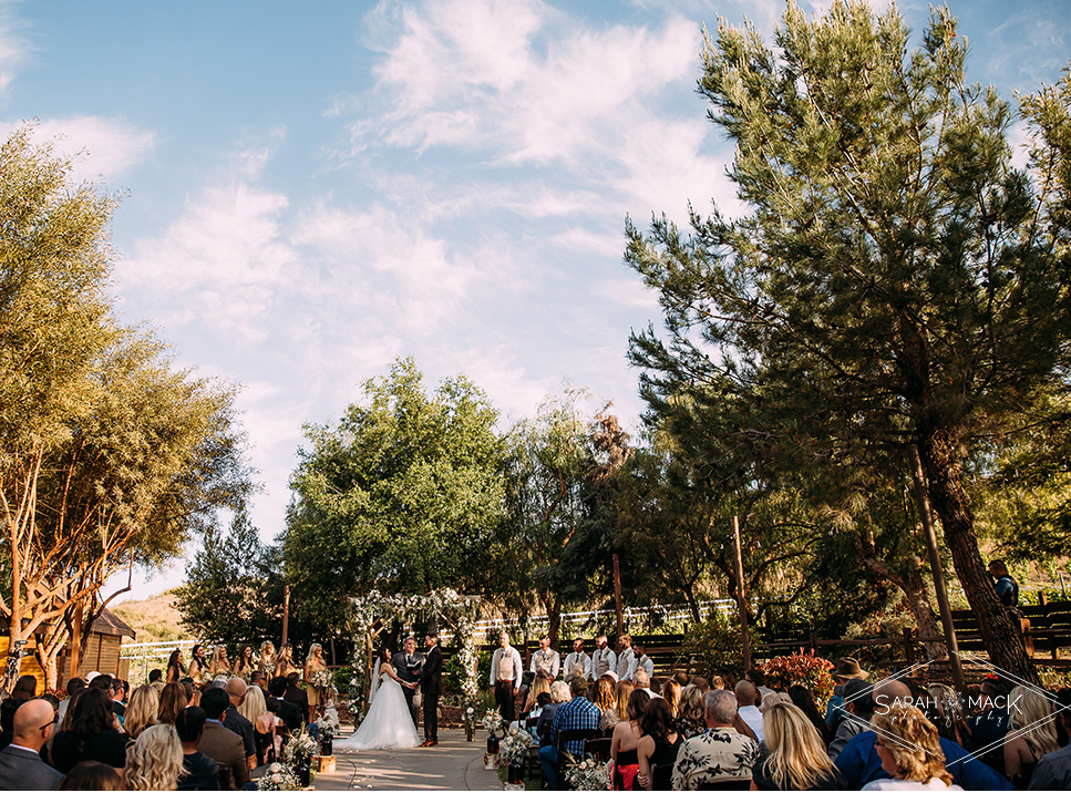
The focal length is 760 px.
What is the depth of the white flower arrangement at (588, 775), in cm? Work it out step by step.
Edges: (565, 775), (611, 775)
Real size ≈ 38.8 cm
Size in the image = 611 − 565 = 46 px
Distance = focal length × real size / size in the image = 760 × 38.8 / 46 = 641.0 cm
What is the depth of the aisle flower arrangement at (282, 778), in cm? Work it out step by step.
Edges: (257, 784), (301, 784)
Real size ≈ 36.8 cm
Size in the image = 301 − 257 = 44 px
Distance = focal length × real size / size in the image = 760 × 36.8 / 44 = 635.6 cm
